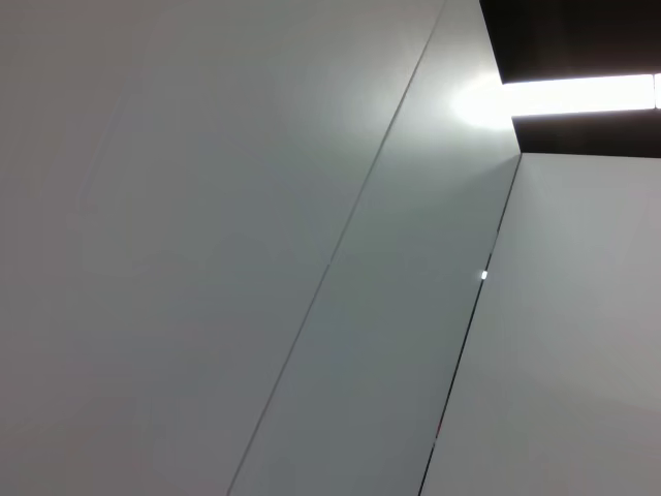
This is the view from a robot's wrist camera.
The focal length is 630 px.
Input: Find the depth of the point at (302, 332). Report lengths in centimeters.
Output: Around 59.8 cm.
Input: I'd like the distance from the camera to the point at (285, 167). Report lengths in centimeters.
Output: The camera is 55.2 cm from the point at (285, 167).
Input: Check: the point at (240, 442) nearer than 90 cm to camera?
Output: yep
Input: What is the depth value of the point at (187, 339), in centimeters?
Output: Roughly 47.4 cm from the viewpoint.
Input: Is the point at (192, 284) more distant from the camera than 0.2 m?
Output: yep
